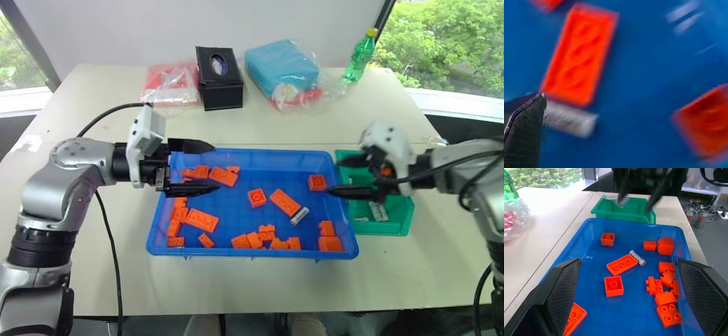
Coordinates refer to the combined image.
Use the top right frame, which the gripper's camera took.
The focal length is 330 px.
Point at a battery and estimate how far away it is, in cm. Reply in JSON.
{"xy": [570, 120], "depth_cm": 19.7}
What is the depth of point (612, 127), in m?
0.199
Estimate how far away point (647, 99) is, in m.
0.206
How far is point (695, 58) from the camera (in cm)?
21.5
